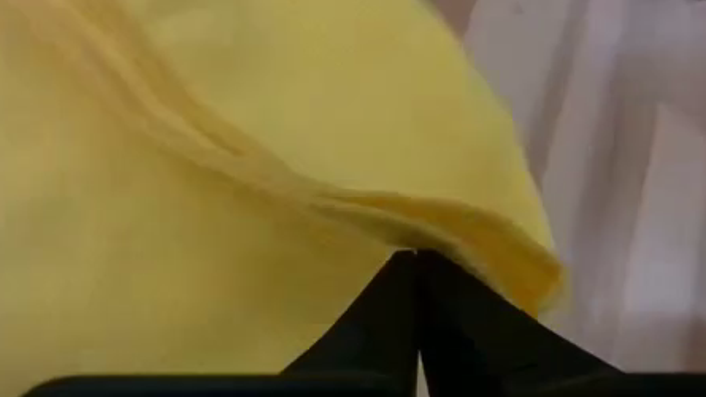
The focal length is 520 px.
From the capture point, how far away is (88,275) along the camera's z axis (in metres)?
0.112

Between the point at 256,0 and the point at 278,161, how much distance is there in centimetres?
4.4

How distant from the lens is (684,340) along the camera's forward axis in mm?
182

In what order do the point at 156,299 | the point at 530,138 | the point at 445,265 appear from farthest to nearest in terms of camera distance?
the point at 530,138
the point at 156,299
the point at 445,265

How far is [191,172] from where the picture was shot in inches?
4.82

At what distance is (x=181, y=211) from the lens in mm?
121

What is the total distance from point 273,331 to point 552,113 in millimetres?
119

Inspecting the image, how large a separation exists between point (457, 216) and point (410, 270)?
0.023 metres

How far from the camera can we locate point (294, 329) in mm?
124

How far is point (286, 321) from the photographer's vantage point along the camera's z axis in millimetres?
124

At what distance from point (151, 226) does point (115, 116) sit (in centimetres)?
2.7

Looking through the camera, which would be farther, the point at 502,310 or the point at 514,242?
the point at 514,242

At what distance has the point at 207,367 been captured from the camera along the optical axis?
118mm

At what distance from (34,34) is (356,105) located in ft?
0.246

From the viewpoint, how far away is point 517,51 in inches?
6.84

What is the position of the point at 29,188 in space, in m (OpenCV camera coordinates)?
(-0.069, -0.002, 0.110)

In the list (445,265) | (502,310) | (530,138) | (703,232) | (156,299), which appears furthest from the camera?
(703,232)

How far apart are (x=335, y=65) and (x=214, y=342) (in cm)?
7.4

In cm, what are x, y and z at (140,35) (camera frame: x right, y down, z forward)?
(-4.9, -3.8, 11.8)

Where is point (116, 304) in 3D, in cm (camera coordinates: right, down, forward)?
(-5.1, 2.3, 11.3)

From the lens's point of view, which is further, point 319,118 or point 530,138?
point 530,138

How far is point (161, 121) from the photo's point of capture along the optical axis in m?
0.119

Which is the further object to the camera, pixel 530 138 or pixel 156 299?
pixel 530 138
